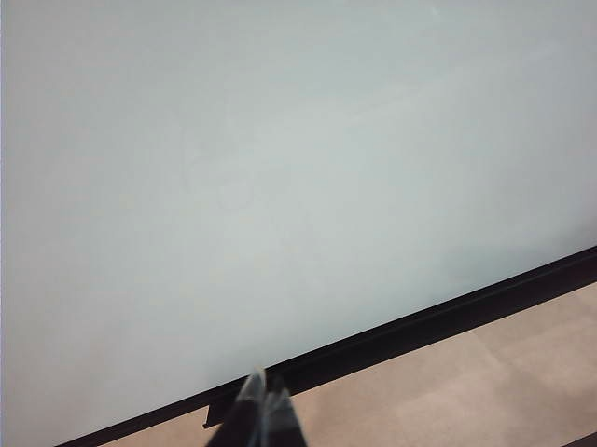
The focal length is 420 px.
How far is the spot at [420, 326] from where the picture was taken?
0.406 m
Depth of the spot at [524, 200] from the viewer?
0.382 m
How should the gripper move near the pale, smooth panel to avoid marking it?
Slowly, with only light contact.
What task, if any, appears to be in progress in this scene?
No specific task is evident, as the gripper is merely facing a pale, blank surface.
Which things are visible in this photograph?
The photograph shows a large pale panel, a black strip along its edge, a beige surface, and the dark tips of a gripper.
Estimate the true distance between the spot at [420, 326] and the spot at [97, 137].
0.319 m
